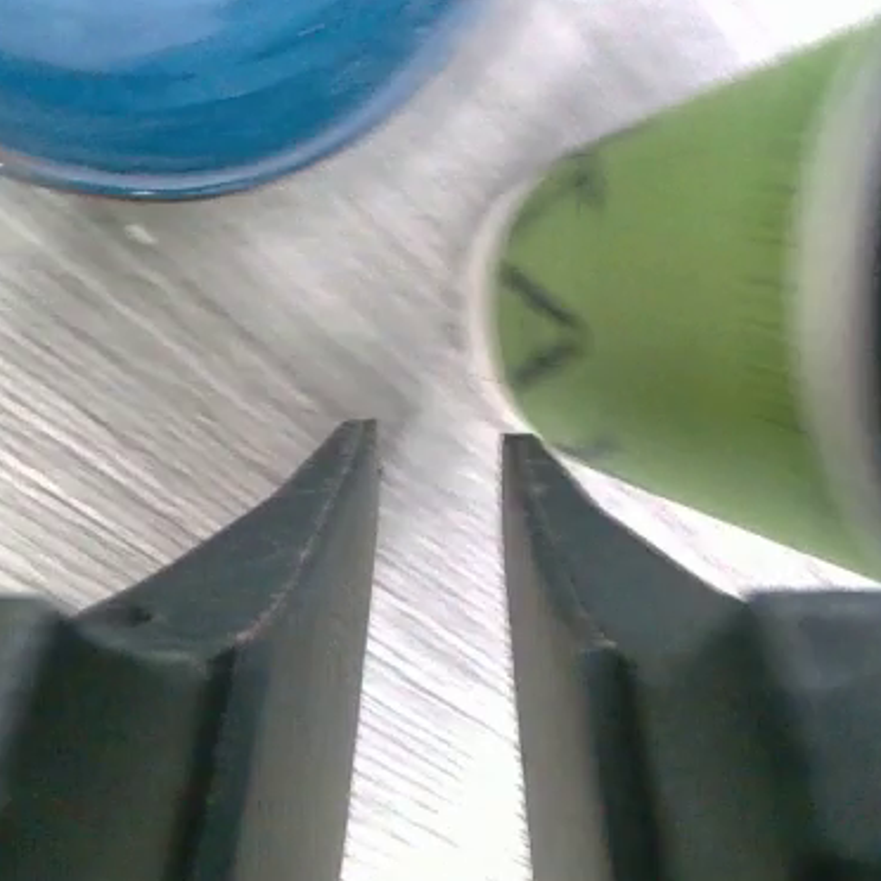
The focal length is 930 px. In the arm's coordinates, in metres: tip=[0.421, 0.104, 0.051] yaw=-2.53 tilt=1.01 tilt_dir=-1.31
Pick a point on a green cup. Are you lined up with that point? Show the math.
Green cup: at (654, 339)
Spot straight below the gripper: (361, 445)
Offset right in the image ≈ 0.014 m
Offset up in the image ≈ 0.017 m
Image right, in the arm's axes = (cos(yaw), sin(yaw)) = (cos(-2.53), sin(-2.53)) = (-0.819, -0.574)
Image up, in the arm's axes = (-sin(yaw), cos(yaw)) = (0.574, -0.819)
Move = offset right * image right + offset up * image up = 0.014 * (-0.819, -0.574) + 0.017 * (0.574, -0.819) = (-0.002, -0.022) m
New position = tip + move = (0.421, 0.104) + (-0.002, -0.022) = (0.419, 0.082) m
Distance to move = sqrt((-0.002)^2 + (-0.022)^2) = 0.022 m
Lined up (within 0.02 m)? 0.022 >= 0.02, so no
